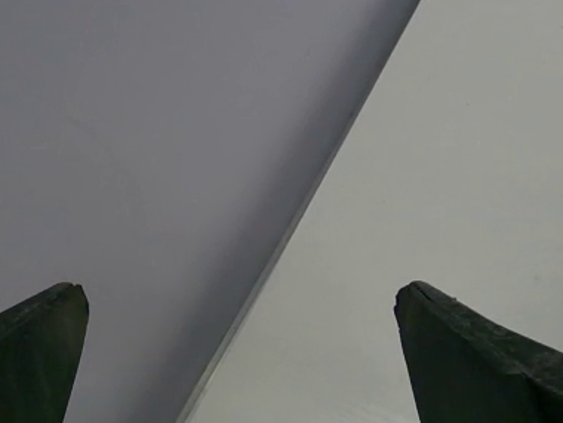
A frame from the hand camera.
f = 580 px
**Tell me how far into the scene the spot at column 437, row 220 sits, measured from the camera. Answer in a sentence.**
The range from the camera to the spot at column 437, row 220 is 15.2 in.

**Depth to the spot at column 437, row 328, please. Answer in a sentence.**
From the lens, the spot at column 437, row 328 is about 4.6 in away.

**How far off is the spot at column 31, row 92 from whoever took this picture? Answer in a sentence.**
The spot at column 31, row 92 appears at a camera distance of 9.3 in.

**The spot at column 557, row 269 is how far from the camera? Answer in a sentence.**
The picture puts the spot at column 557, row 269 at a depth of 13.7 in.

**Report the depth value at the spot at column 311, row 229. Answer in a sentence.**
From where the picture was taken, the spot at column 311, row 229 is about 16.0 in away.

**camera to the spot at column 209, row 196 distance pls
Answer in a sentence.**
The distance between the lens and the spot at column 209, row 196 is 14.2 in.

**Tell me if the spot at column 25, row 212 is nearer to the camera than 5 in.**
No

